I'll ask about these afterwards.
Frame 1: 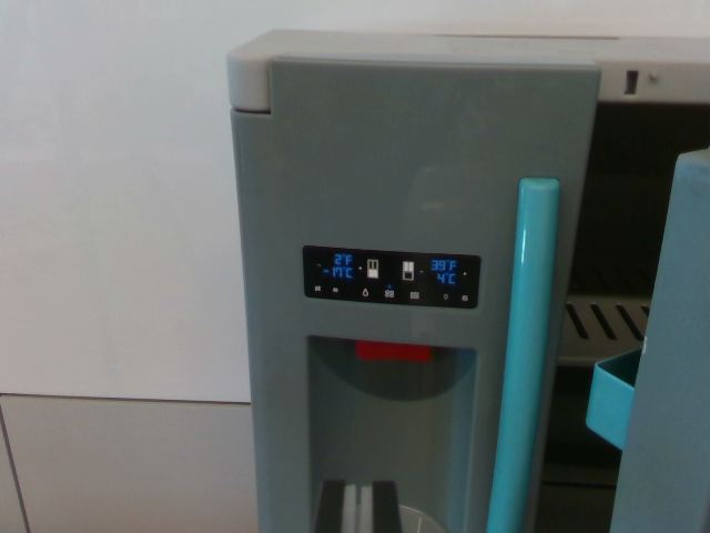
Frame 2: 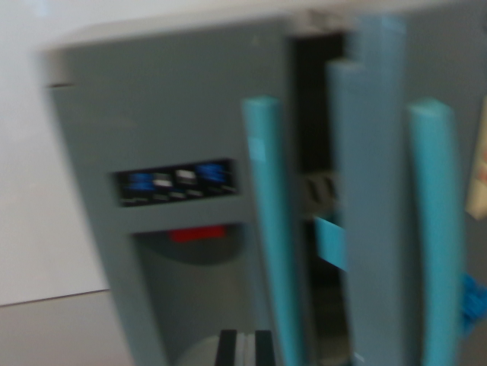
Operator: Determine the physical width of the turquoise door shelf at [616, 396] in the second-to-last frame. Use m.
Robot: 0.022
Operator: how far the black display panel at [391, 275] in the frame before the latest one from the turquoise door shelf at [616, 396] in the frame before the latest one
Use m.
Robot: 0.121
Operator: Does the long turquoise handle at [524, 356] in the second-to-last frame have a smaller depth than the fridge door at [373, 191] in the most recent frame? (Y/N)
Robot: N
